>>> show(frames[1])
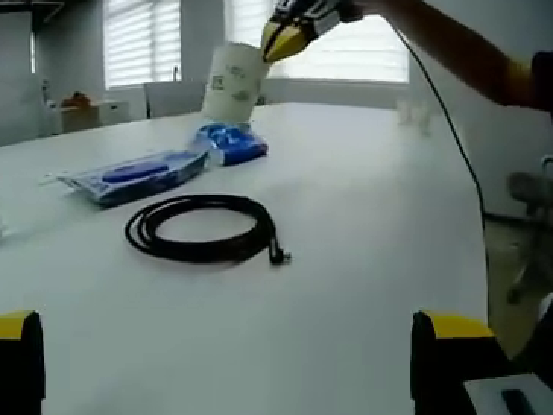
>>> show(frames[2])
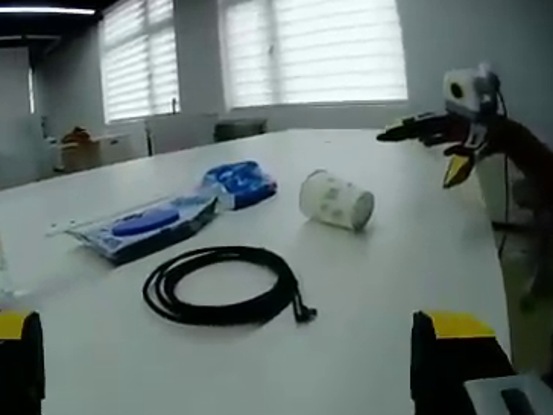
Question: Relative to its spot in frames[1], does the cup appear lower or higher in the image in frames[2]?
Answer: lower

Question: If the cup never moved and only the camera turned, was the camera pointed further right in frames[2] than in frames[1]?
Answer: no

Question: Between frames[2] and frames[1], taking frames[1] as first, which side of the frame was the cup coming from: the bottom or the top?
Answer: the top

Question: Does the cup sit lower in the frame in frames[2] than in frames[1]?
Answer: yes

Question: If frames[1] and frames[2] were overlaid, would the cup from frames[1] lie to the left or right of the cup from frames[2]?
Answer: left

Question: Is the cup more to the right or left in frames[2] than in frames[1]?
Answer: right

